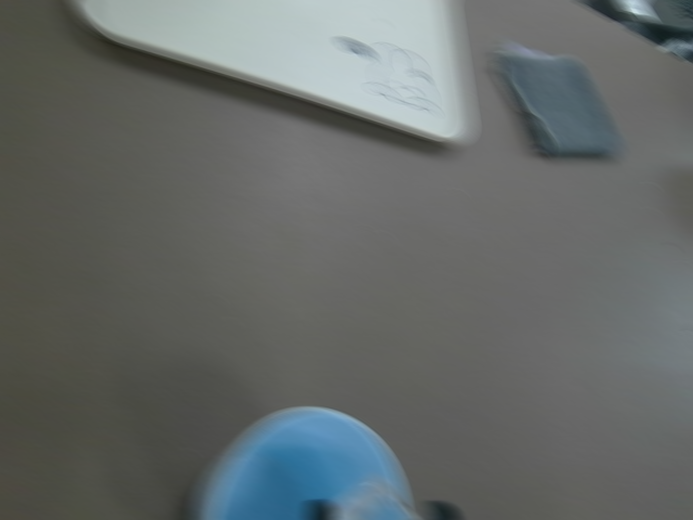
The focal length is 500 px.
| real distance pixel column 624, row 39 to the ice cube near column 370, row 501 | 71.8 centimeters |
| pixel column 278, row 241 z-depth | 31.8 centimeters |
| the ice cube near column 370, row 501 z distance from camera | 17.7 centimeters |
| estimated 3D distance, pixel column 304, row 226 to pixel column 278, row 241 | 2.2 centimeters |
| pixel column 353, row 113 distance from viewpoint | 38.1 centimeters |
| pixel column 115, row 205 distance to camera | 28.0 centimeters |
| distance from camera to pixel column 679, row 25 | 88.6 centimeters |
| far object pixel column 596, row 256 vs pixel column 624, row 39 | pixel column 624, row 39 |
